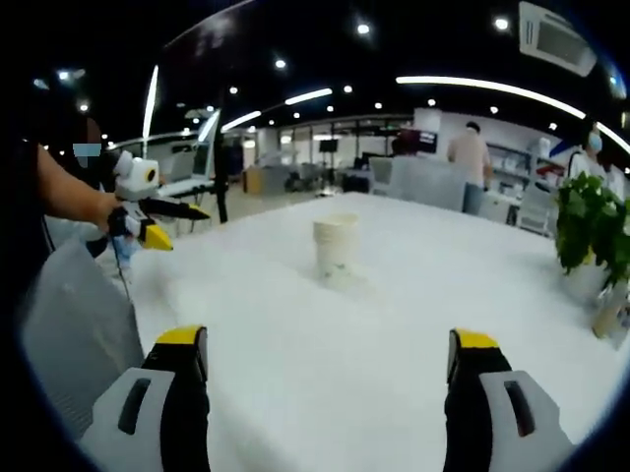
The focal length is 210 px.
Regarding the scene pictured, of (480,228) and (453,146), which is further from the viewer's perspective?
(453,146)

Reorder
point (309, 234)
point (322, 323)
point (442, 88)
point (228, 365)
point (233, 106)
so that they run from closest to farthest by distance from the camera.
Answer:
1. point (228, 365)
2. point (322, 323)
3. point (309, 234)
4. point (442, 88)
5. point (233, 106)

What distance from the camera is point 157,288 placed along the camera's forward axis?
29.4cm

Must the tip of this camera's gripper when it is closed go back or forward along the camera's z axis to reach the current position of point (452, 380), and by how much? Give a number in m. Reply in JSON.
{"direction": "back", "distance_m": 0.065}

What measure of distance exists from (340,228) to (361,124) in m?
6.053

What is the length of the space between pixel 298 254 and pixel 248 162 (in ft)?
19.778

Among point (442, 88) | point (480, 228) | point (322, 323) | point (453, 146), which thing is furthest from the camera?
point (442, 88)

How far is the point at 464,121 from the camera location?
3554 mm

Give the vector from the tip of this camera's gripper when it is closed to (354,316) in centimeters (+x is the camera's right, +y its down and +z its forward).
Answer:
(2.9, 5.2, 14.8)

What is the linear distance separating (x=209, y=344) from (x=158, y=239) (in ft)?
0.488

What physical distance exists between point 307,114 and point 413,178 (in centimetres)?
547.4

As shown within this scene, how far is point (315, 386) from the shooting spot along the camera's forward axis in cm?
17.1

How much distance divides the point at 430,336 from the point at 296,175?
5.848 metres

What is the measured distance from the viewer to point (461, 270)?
0.385 metres

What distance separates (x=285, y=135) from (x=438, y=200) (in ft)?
18.172

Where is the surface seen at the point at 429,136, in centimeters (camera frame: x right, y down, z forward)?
(154.3, -152.9, 255.5)

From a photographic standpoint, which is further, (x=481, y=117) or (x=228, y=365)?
(x=481, y=117)

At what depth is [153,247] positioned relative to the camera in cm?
20.6

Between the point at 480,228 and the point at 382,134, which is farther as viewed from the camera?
the point at 382,134

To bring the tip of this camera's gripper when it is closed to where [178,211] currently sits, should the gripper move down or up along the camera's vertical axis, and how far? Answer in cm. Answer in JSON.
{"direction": "up", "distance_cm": 10.5}

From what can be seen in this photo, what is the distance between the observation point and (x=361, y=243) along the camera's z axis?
52.1 cm

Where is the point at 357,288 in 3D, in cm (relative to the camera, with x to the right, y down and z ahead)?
(5.4, 8.3, 34.0)

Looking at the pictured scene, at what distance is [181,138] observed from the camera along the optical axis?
464.0cm

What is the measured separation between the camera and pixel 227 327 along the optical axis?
239 millimetres

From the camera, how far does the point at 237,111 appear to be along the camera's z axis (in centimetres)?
479.5

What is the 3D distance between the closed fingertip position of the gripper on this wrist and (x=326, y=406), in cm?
10.5

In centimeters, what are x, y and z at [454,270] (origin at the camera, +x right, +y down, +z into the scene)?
(27.6, 6.9, 38.4)
